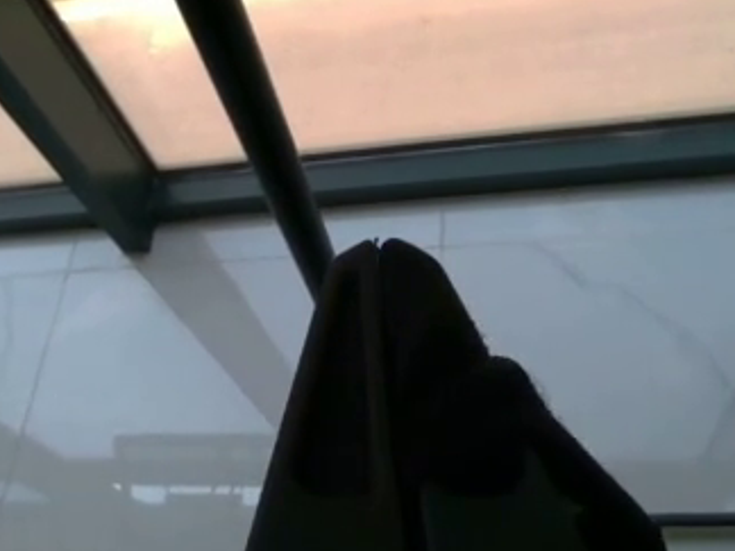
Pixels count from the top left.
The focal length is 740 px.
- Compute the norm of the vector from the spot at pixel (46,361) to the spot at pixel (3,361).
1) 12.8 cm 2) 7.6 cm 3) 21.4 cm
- 2
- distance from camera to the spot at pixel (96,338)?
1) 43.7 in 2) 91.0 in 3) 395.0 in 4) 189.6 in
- 1
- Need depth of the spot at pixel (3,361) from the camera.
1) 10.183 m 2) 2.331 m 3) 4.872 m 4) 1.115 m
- 4
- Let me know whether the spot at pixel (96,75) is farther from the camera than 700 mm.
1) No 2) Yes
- 2
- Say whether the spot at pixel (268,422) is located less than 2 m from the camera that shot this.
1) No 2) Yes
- 2
